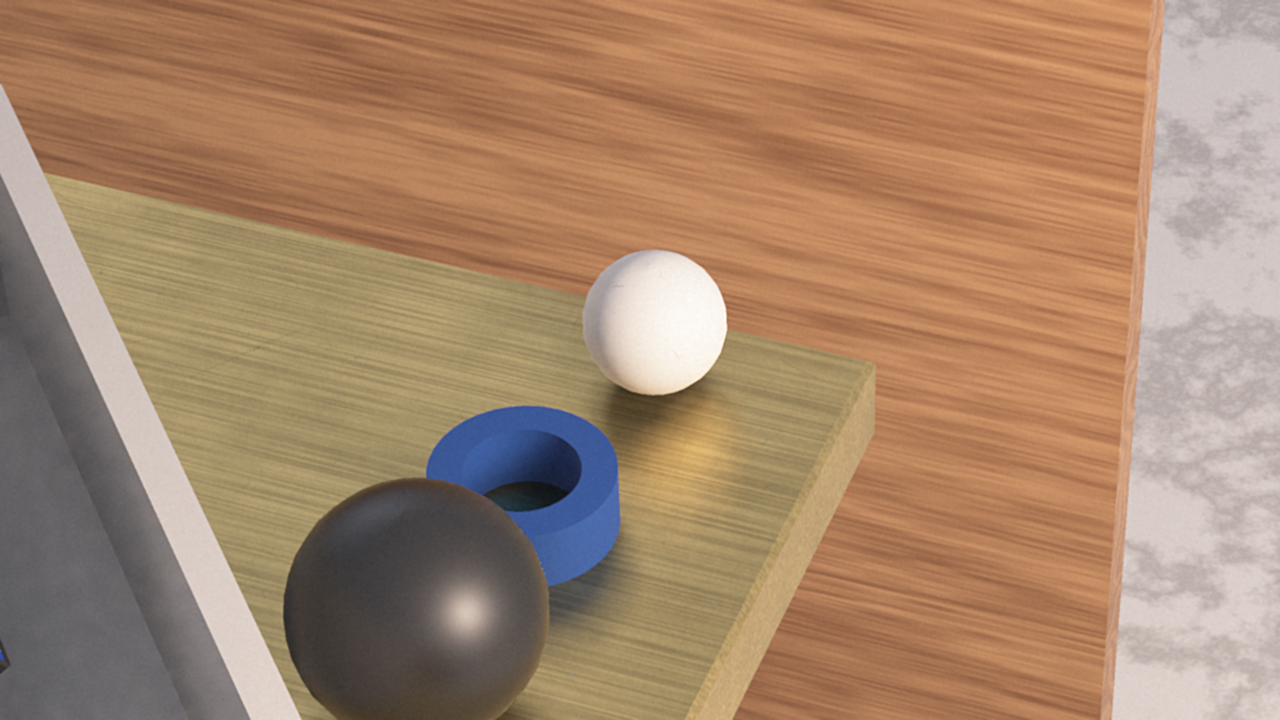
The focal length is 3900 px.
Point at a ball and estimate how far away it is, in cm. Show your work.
Position in the image: (416, 605)
Edges: (284, 598), (548, 598)
Span in pixels = 548 − 284 = 264 px
Real span ≈ 6.5 cm
Depth = focal length × real span ÷ span in pixels = 3900 × 6.5 ÷ 264 = 96.0 cm
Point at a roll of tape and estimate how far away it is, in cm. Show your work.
Position in the image: (545, 459)
Edges: (472, 417), (613, 542)
Span in pixels = √((613 − 472)² + (542 − 417)²) = 188 px
Real span ≈ 5.3 cm
Depth = focal length × real span ÷ span in pixels = 3900 × 5.3 ÷ 188 = 109.9 cm
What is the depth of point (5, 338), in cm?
110.6
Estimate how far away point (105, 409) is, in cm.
98.0
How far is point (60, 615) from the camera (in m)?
1.02
